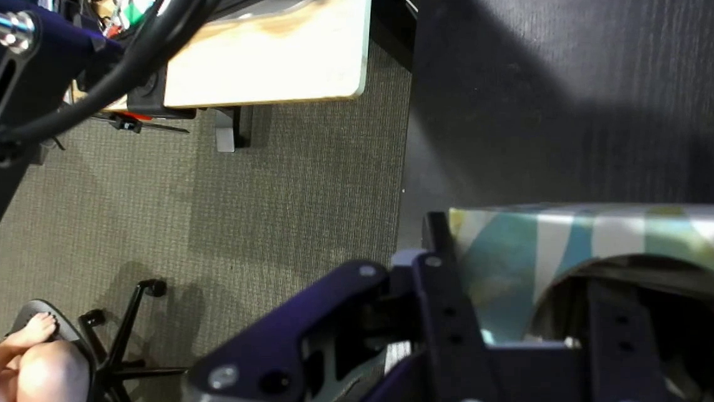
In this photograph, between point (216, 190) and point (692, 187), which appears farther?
point (216, 190)

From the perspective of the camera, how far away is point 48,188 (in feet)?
7.078

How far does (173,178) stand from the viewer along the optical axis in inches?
70.10

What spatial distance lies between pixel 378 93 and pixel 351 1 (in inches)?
31.85

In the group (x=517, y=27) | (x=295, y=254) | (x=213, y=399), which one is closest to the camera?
(x=213, y=399)

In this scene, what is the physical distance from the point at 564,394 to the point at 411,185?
0.468m

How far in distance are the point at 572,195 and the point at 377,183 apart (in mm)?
915

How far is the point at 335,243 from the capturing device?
1429 mm

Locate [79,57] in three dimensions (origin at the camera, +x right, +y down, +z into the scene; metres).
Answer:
(-0.147, -0.076, 0.246)

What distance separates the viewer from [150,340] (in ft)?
5.936

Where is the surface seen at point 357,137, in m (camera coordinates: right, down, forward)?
(0.002, -0.196, 1.403)

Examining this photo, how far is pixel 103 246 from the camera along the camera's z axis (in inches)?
77.56

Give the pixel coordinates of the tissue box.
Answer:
[500,283]

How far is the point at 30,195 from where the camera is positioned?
7.288 feet

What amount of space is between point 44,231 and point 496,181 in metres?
2.327

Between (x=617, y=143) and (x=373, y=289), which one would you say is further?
(x=617, y=143)

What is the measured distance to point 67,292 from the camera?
6.811 ft

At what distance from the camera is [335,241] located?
1.429 meters
